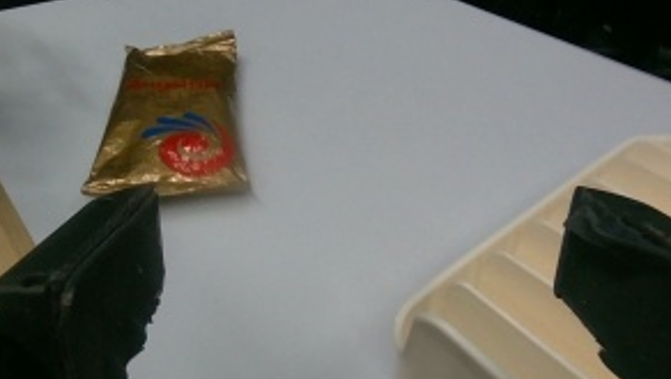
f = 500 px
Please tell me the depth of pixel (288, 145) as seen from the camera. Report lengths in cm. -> 35.3
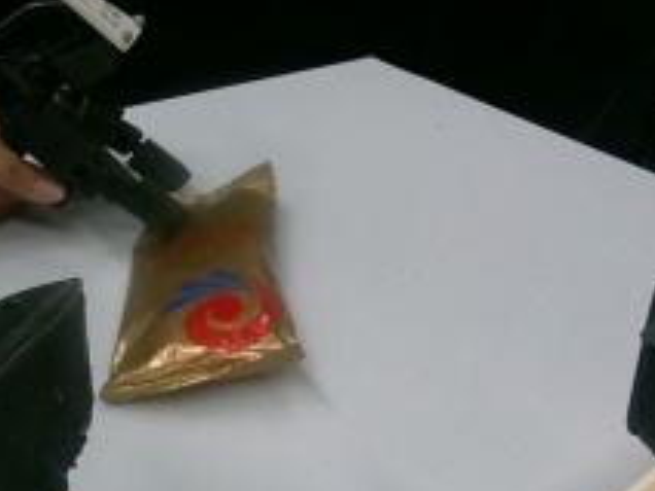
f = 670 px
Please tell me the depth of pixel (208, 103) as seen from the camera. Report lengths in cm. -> 62.9
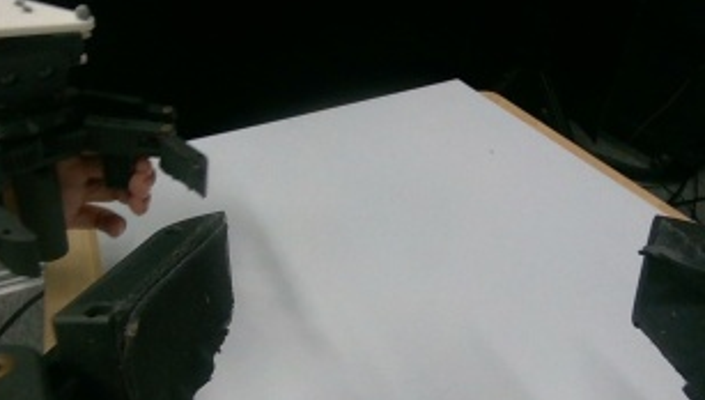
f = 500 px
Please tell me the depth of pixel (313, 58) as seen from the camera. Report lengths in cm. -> 121.1
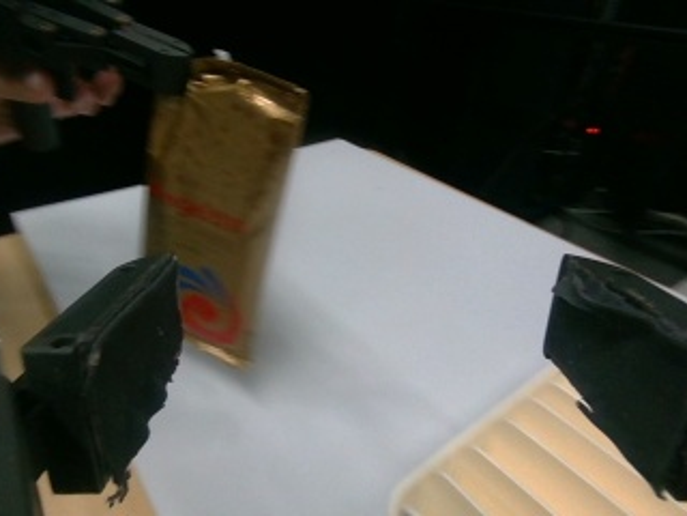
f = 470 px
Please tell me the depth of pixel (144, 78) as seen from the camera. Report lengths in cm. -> 23.8
